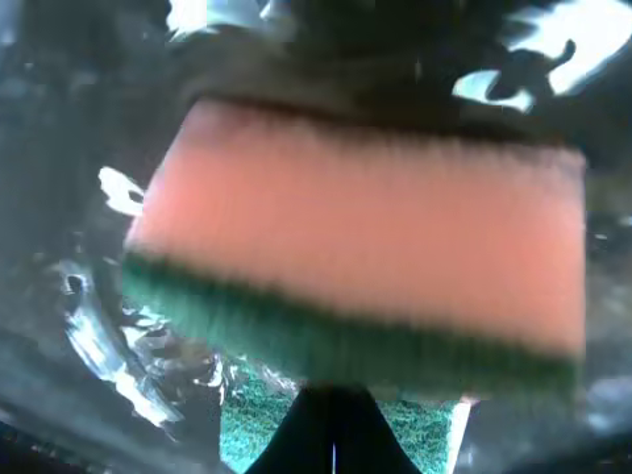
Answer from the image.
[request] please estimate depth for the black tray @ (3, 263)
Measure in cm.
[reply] 10.0 cm
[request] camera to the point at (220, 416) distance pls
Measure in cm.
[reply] 12.7 cm
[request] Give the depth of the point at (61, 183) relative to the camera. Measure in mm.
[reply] 81 mm
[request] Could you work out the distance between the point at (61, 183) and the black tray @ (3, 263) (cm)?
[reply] 3.5 cm
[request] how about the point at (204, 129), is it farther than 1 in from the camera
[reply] Yes
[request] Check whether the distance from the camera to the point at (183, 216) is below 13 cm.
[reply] Yes
